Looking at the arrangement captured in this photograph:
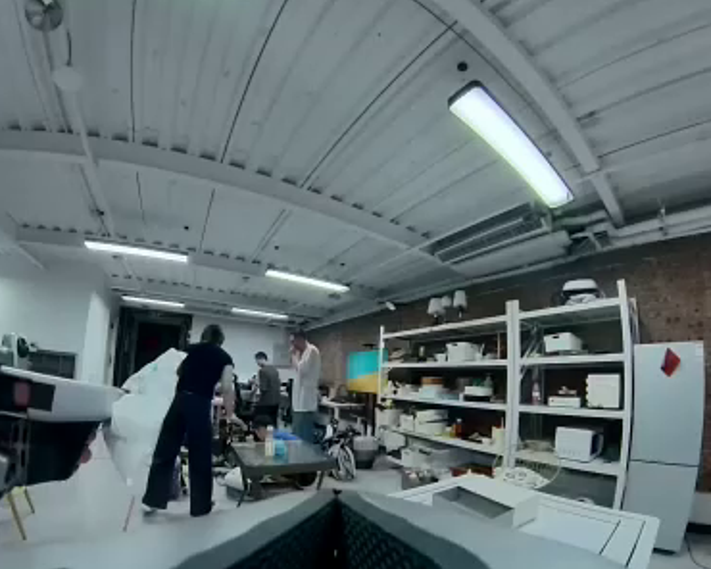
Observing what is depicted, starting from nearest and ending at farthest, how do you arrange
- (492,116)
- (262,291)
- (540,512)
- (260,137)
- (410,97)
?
(540,512), (492,116), (410,97), (260,137), (262,291)

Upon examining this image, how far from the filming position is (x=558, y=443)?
1.85 meters

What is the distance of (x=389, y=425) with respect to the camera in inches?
135.94

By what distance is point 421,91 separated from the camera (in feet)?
5.55

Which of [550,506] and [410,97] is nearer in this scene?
[550,506]

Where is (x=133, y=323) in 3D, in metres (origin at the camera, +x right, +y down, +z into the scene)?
(-4.923, 0.659, 5.447)

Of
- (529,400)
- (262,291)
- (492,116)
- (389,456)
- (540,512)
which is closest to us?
(540,512)

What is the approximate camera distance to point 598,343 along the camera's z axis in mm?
2289

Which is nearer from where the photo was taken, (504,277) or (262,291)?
(504,277)

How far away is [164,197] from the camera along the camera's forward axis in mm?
2660

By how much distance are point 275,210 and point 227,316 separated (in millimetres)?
3819

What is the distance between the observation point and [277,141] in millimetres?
2126

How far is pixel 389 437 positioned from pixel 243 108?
4.36 meters

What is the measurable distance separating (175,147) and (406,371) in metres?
3.90

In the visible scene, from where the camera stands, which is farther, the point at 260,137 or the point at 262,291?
the point at 262,291

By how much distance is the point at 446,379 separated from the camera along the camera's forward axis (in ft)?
11.97

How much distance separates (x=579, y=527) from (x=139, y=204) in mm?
4031

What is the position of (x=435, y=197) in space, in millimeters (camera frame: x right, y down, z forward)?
(733, -824, 2703)

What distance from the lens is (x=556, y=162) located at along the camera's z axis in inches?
80.55

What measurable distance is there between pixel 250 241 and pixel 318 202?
1389 mm

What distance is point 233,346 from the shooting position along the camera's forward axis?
19.691ft

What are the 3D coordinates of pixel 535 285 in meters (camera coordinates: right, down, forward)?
(2.029, -0.060, 3.060)

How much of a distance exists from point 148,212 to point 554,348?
4.30 meters
